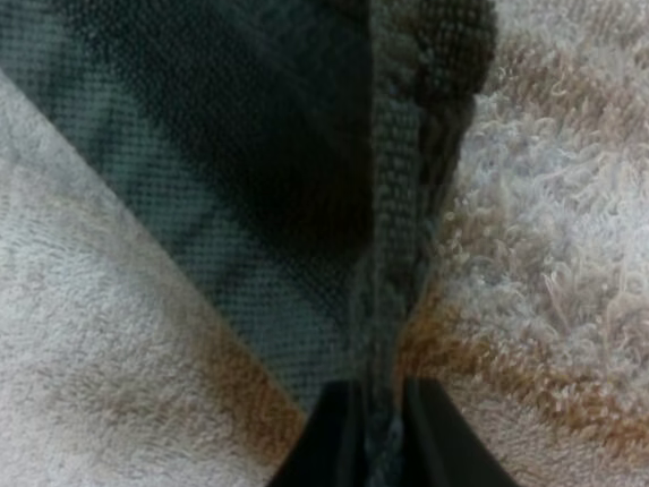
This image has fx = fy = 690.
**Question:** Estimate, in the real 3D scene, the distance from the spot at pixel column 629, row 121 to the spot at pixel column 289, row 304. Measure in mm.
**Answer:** 101

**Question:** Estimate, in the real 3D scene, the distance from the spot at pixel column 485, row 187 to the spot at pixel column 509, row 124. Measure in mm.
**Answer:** 17

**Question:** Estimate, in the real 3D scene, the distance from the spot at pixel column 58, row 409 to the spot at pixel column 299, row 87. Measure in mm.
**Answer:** 108

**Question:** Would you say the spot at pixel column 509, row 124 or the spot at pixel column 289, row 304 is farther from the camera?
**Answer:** spot at pixel column 509, row 124

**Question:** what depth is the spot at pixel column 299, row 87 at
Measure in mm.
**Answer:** 146

